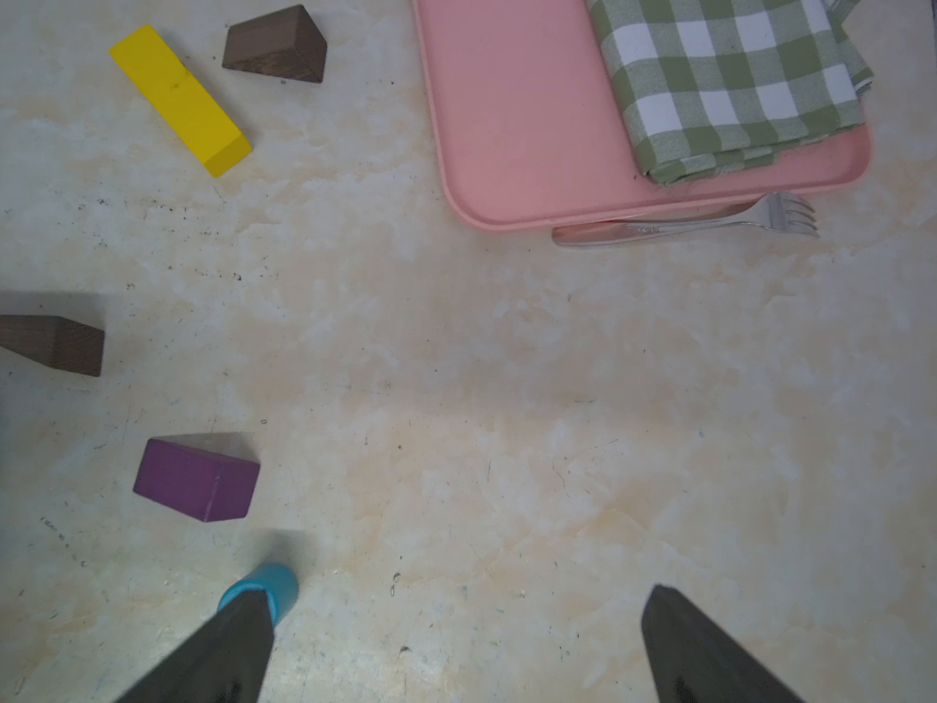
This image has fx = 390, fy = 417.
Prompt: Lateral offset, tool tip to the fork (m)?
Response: right 0.214 m

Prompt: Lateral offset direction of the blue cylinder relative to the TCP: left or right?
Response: left

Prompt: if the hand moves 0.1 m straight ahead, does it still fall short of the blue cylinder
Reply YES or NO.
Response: NO

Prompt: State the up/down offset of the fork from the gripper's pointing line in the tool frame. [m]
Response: up 0.060 m

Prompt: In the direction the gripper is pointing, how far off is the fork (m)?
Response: approximately 0.221 m

